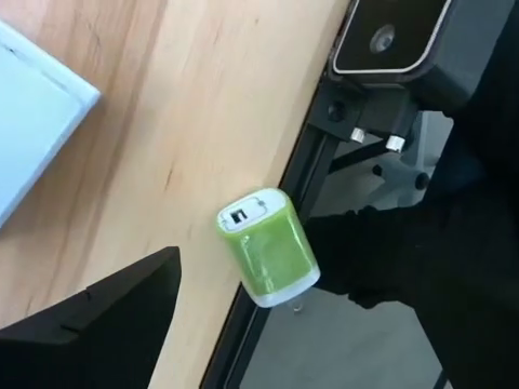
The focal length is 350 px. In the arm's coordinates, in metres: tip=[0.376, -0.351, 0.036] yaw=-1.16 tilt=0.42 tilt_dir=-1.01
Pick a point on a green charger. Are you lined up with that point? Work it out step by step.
Green charger: pixel (267, 245)
Where the gripper would land: (275, 242)
Error right in the image: about -0.003 m
Error up in the image: about -0.001 m
Image right, in the arm's axes = (cos(yaw), sin(yaw)) = (cos(-1.16), sin(-1.16)) = (0.399, -0.917)
Image up, in the arm's axes = (-sin(yaw), cos(yaw)) = (0.917, 0.399)
Move = error right * image right + error up * image up = -0.003 * (0.399, -0.917) + (-0.001) * (0.917, 0.399) = (-0.002, 0.002) m
Target = tip + move = (0.376, -0.351) + (-0.002, 0.002) = (0.374, -0.349) m
Length of the move = sqrt((-0.002)^2 + 0.002^2) = 0.003 m
Lined up (within 0.02 m)? 0.003 < 0.02, so yes
